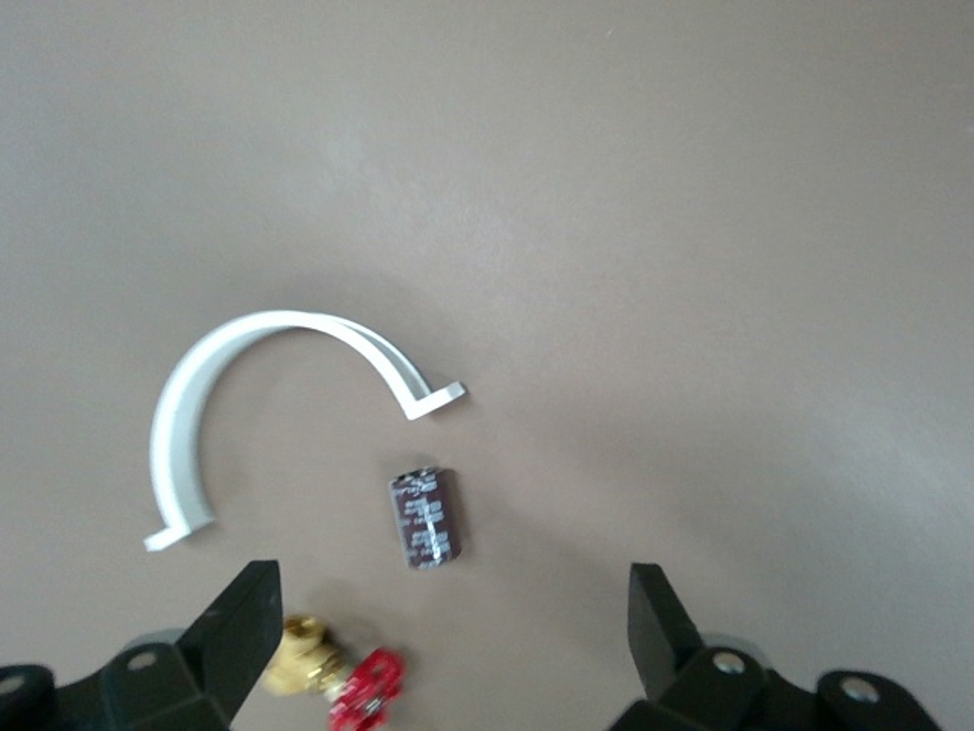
**Figure out the distance from the fingertips to the white curved clip near (200, 373).
Options: 11.6 cm | 23.7 cm**
23.7 cm

**Distance and direction, both horizontal and vertical, from the gripper's aim to the red-and-brass valve near (338, 686)?
Options: left: 7.4 cm; down: 12.3 cm | right: 7.4 cm; down: 12.3 cm | right: 7.4 cm; up: 12.3 cm | left: 7.4 cm; up: 12.3 cm**
left: 7.4 cm; down: 12.3 cm

**Please find the distance between the dark brown capacitor near (425, 518) and the gripper's fingertips.
Options: 7.9 cm | 4.5 cm | 24.5 cm | 13.9 cm**
13.9 cm

**Determine if the end effector, advanced 36 cm along its pointing direction, would still be short of the red-and-brass valve near (338, 686).
Options: Yes | No**
No

